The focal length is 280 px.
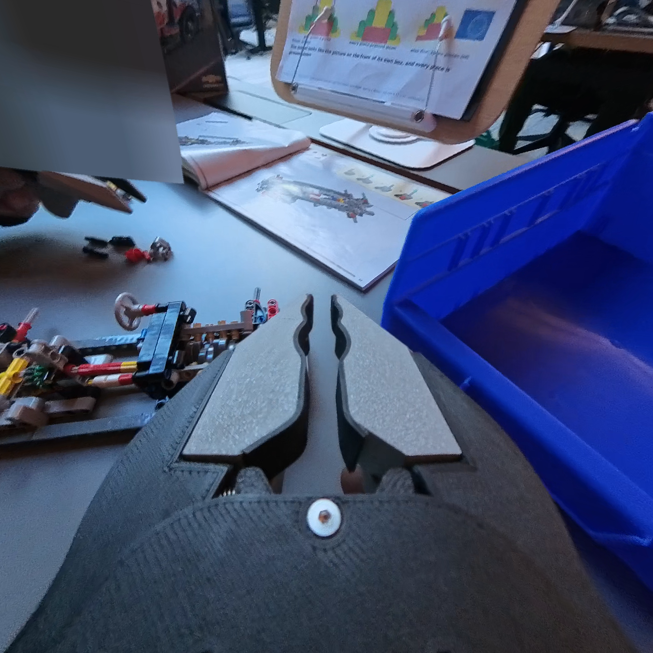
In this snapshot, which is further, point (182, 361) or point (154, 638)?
point (182, 361)

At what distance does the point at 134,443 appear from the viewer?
0.065 m

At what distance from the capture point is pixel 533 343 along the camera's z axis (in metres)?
0.214

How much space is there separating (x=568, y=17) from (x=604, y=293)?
147.5 centimetres

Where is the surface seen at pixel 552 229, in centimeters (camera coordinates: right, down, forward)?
(20.2, -8.7, 25.5)

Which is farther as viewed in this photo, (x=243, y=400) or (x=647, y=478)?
(x=647, y=478)

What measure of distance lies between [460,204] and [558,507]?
17.1 cm

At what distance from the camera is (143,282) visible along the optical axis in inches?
10.04

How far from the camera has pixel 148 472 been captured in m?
0.060

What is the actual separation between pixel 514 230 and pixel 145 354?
0.258 metres

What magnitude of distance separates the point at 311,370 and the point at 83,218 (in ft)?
1.097

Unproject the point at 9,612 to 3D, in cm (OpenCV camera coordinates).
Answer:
(-14.1, 12.7, 12.3)

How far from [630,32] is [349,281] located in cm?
157.3

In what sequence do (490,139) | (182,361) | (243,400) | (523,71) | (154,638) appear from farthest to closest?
(490,139) → (523,71) → (182,361) → (243,400) → (154,638)

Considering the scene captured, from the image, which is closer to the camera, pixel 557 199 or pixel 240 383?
pixel 240 383

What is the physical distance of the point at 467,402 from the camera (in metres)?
0.078

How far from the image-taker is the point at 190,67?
2.027 ft

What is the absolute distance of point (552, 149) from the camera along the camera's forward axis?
183.0 centimetres

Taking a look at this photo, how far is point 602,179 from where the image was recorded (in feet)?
0.834

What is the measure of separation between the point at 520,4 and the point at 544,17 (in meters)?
0.027

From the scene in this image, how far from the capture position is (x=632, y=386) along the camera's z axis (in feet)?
0.631

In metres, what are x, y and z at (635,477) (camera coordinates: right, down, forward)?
(0.171, 0.084, 0.159)

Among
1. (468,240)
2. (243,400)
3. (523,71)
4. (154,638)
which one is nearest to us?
(154,638)
